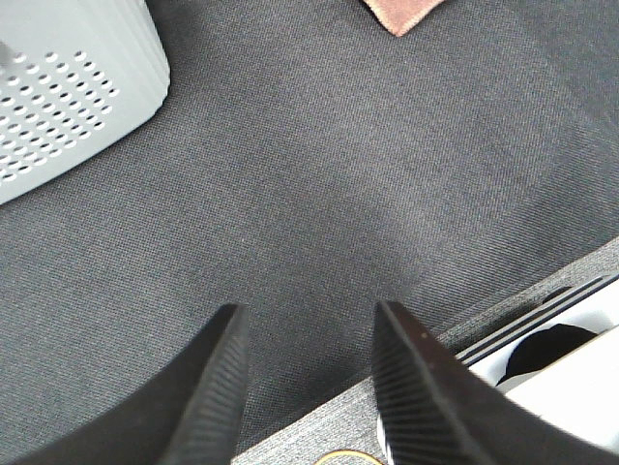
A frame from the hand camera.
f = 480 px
> In gripper-forward terms, how far away is the grey perforated basket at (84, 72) from the tips?
A) 14.9 centimeters
B) 25.7 centimeters
A
> Find the gripper-frame vertical offset from the pointing axis to the grey perforated basket.
A) 5.2 centimeters up
B) 5.2 centimeters down
A
> Is the gripper currently to the right of the rust-brown towel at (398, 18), so that it must move left?
A) Yes
B) No
B
> Should the TCP slide left or right to align with the grey cloth at (327, 165)?
A) left
B) right
B
> Sideways distance, fingertips to the grey perforated basket?
A) 10.9 centimeters to the left
B) 10.9 centimeters to the right
A
> Tell me how much farther the gripper must advance to line up with the rust-brown towel.
A) 26.3 centimeters
B) 15.9 centimeters
C) 72.2 centimeters
D) 43.6 centimeters
A
> How much reach is still needed along the approach axis to get level with the grey cloth at (327, 165)?
A) 21.0 centimeters
B) 9.8 centimeters
C) 4.5 centimeters
A
